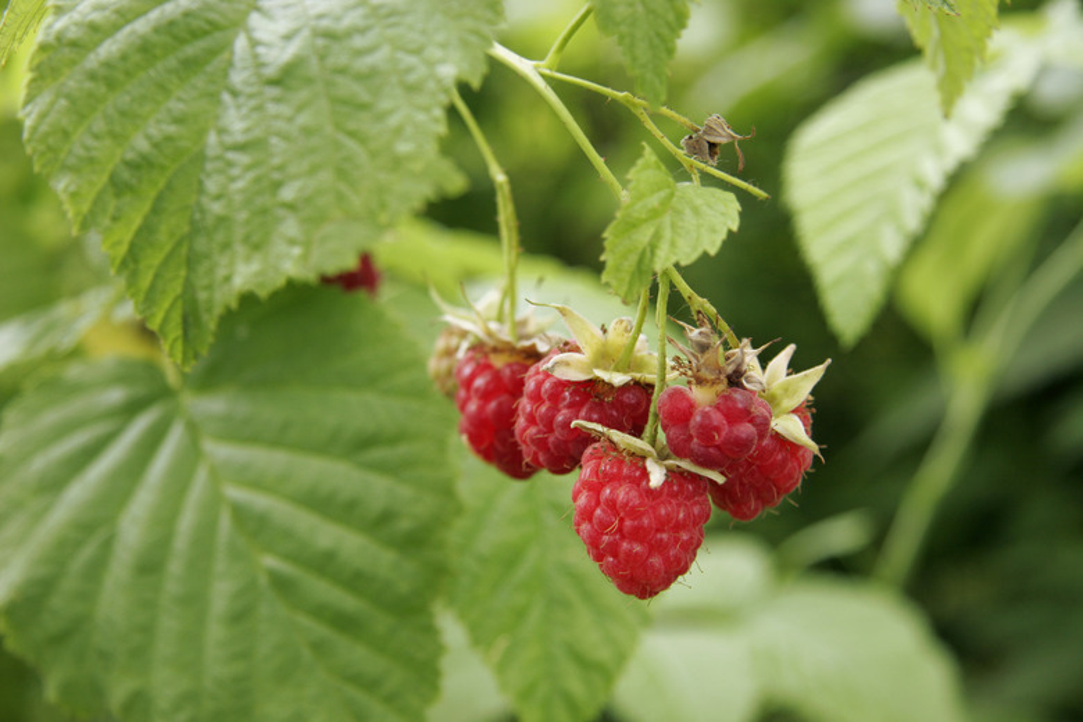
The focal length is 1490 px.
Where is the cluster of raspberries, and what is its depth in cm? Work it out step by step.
Position in the image: (617, 404)
Edge pixels: (433, 376), (800, 482)
Size in the image = √((800 - 433)² + (482 - 376)²) = 382 px
Real size ≈ 4.7 cm
Distance from the camera = focal length × real size / size in the image = 1490 × 4.7 / 382 = 18.3 cm
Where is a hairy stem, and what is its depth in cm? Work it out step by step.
Position in the image: (501, 213)
Edge pixels: (457, 90), (515, 340)
Size in the image = √((515 - 457)² + (340 - 90)²) = 257 px
Real size ≈ 3.5 cm
Distance from the camera = focal length × real size / size in the image = 1490 × 3.5 / 257 = 20.3 cm
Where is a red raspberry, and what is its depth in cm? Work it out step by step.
Position in the image: (637, 519)
Edge pixels: (585, 451), (681, 575)
Size in the image = √((681 - 585)² + (575 - 451)²) = 157 px
Real size ≈ 1.9 cm
Distance from the camera = focal length × real size / size in the image = 1490 × 1.9 / 157 = 18.0 cm
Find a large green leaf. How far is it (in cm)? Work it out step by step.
Position in the image: (886, 174)
Edge pixels: (814, 276), (1003, 32)
Size in the image = √((1003 - 814)² + (276 - 32)²) = 309 px
Real size ≈ 5.9 cm
Distance from the camera = focal length × real size / size in the image = 1490 × 5.9 / 309 = 28.4 cm
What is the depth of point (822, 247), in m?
0.261
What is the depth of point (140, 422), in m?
0.241
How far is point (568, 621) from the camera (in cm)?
23.7
